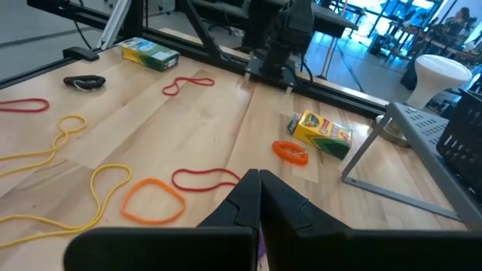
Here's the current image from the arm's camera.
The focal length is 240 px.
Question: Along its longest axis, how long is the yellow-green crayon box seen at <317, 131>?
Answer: 11.2cm.

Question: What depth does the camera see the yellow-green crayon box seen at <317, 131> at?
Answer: 42.3cm.

